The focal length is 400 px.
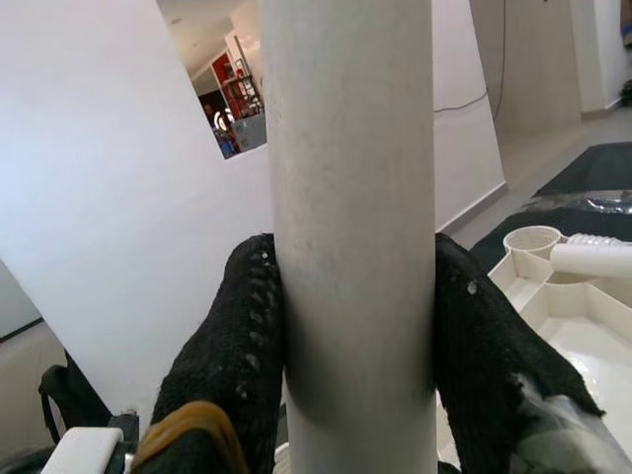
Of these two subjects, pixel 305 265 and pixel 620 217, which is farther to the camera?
pixel 620 217

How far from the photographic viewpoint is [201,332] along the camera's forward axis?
6.5cm

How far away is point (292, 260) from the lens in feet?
0.245

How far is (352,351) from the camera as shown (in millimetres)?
72

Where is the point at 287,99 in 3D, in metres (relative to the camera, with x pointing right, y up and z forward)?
(-0.005, 0.023, 0.069)

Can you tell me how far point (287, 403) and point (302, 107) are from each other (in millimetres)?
61

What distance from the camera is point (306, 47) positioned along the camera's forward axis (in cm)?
6.4

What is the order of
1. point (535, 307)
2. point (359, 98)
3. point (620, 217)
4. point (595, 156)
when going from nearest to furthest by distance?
point (359, 98) < point (535, 307) < point (620, 217) < point (595, 156)

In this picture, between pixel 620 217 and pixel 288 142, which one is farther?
pixel 620 217

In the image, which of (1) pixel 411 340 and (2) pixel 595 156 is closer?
(1) pixel 411 340

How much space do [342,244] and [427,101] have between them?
0.098 ft

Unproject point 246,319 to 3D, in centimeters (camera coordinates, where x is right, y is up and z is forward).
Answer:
(-1.1, -1.4, 6.5)

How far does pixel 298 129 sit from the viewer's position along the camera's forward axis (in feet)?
0.224

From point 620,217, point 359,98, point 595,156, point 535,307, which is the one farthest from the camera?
point 595,156

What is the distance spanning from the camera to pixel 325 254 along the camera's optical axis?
0.230 ft

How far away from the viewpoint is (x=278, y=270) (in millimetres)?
80

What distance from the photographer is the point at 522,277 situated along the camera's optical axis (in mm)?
429

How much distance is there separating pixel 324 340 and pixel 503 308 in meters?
0.031

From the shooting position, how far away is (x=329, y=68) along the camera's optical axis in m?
0.064

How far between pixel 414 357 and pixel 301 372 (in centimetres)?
2.2

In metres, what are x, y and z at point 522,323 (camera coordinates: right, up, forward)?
(0.034, -0.015, 0.065)
